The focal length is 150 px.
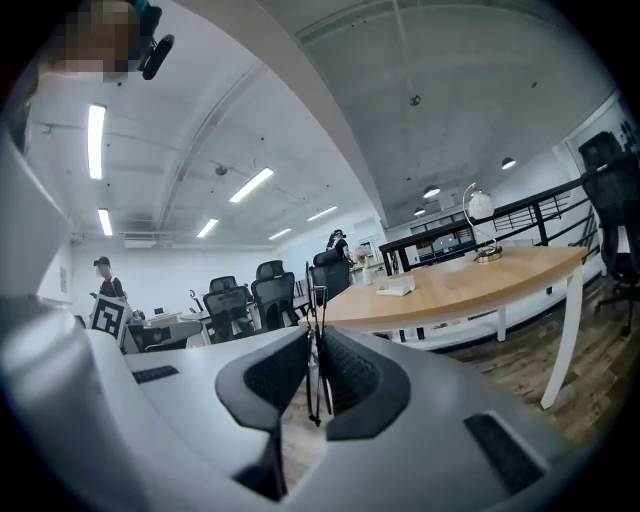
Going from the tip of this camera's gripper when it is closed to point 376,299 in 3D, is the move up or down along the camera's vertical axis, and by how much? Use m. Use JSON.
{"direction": "down", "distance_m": 0.166}

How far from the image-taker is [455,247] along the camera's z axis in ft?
18.581

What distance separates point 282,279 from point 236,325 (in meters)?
0.790

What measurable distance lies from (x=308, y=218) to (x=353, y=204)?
195.0 cm

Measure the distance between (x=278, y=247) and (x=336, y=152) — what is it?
4.488m

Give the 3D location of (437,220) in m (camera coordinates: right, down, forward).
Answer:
(5.258, -1.441, 5.618)

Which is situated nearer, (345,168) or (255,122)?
(255,122)

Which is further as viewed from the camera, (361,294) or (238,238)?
(238,238)

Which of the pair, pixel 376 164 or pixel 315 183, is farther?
pixel 315 183

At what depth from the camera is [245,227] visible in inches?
234.13

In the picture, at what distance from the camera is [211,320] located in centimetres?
137.4

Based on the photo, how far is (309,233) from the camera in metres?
6.156

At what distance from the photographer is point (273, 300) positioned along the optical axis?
56.10 inches

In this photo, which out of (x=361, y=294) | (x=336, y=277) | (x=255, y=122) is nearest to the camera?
(x=361, y=294)

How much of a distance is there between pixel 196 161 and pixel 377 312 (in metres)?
3.989

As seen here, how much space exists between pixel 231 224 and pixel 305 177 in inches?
137.29

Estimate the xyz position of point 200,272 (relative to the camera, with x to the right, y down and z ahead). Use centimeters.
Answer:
(-408.1, 67.6, 437.8)

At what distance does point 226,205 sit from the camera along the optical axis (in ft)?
13.918

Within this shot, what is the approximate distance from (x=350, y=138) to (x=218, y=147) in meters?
2.652

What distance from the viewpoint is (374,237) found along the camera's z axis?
5.421 m

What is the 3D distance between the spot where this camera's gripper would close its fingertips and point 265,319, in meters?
1.431

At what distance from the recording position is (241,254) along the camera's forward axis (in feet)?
18.328

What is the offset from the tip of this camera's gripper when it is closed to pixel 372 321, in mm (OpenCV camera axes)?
(189, 182, 367)

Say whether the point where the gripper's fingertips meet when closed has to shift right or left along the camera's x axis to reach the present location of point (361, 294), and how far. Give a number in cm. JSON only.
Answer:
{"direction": "right", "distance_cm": 25.7}

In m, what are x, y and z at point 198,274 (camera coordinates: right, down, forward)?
(-4.118, 0.739, 4.312)

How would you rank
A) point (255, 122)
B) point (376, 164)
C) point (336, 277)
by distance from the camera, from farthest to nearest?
1. point (376, 164)
2. point (255, 122)
3. point (336, 277)

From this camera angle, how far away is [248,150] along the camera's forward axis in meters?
2.658
